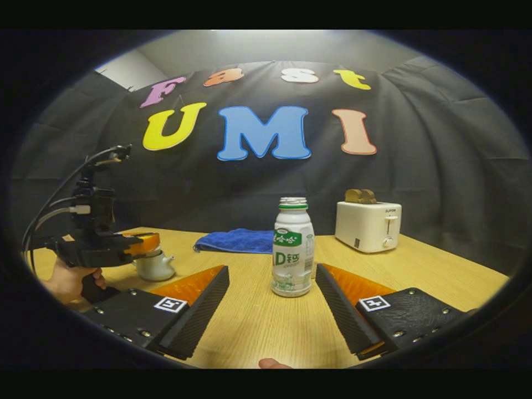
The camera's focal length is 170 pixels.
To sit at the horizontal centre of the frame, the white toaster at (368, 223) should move left.
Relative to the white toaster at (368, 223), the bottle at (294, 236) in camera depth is closer.
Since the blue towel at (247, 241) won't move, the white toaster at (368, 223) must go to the left in the image to meet it.
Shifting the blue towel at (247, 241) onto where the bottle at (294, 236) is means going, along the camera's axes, 3.3 in to the right, 2.4 in up and 10.3 in back.
